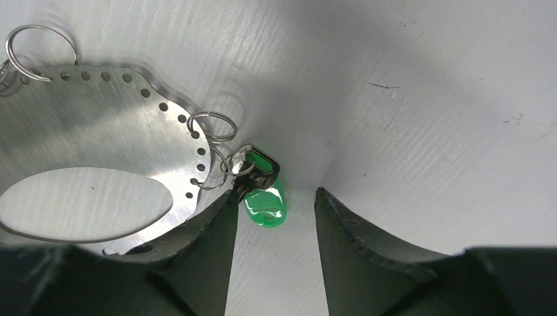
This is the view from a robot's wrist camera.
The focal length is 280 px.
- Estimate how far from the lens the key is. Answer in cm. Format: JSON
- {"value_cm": 14.7}
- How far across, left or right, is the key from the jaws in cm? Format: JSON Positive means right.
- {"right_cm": -0.8}
